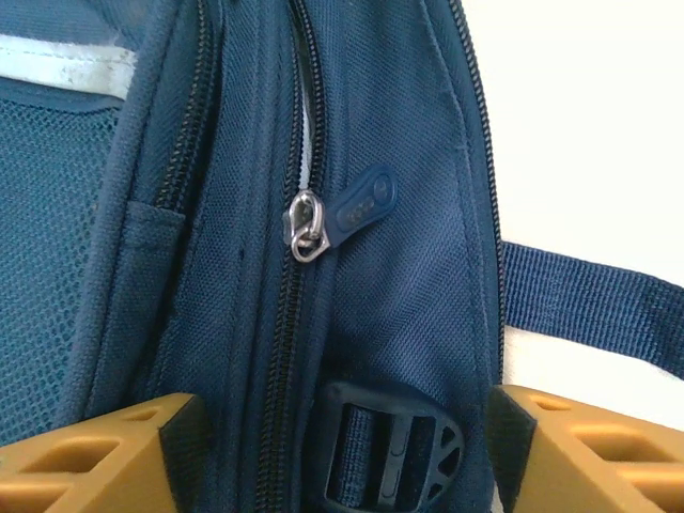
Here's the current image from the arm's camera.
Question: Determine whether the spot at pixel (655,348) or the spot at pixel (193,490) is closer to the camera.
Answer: spot at pixel (193,490)

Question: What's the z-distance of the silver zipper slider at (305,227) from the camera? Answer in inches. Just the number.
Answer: 3.8

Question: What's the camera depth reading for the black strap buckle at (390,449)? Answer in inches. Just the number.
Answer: 4.1

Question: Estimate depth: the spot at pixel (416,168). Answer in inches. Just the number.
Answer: 4.4

